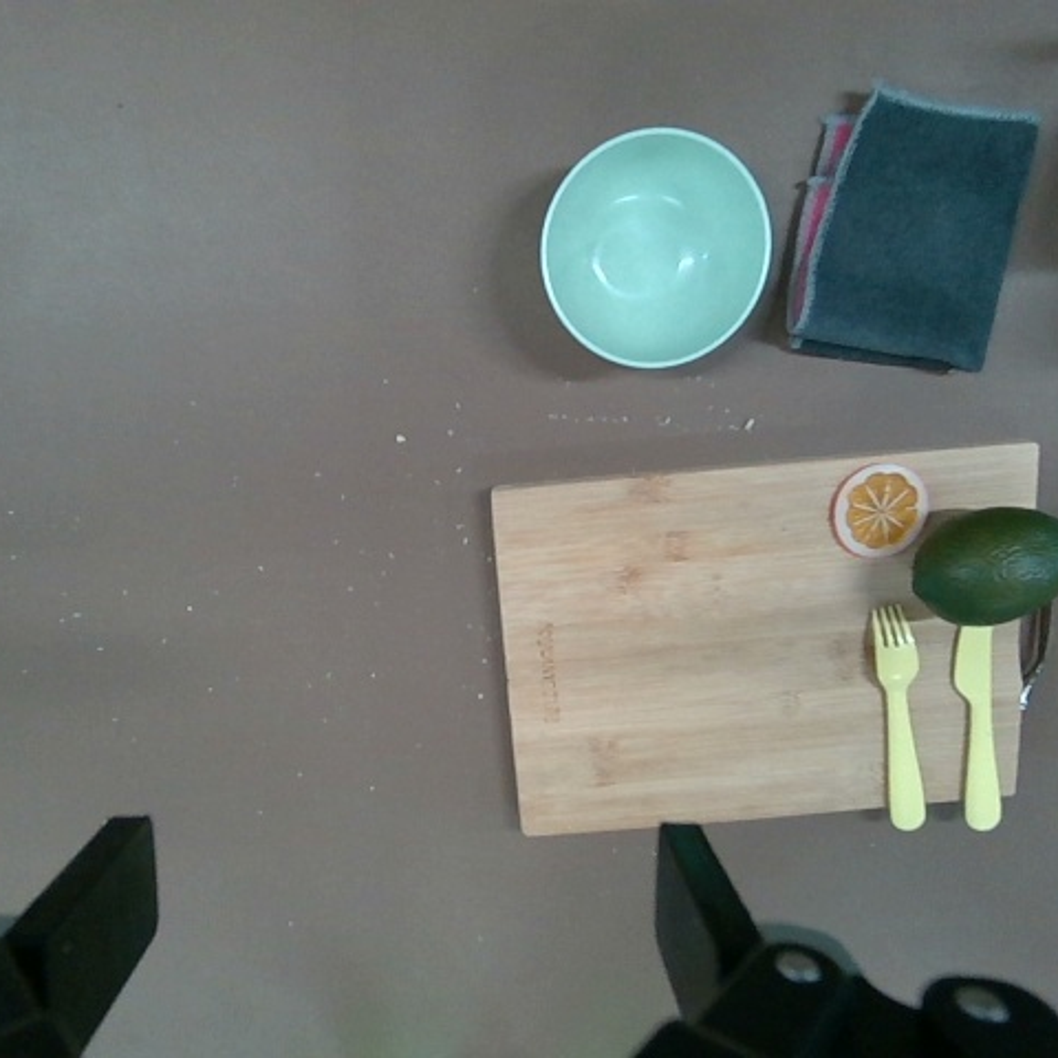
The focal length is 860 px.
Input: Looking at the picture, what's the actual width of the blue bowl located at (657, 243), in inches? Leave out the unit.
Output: 5
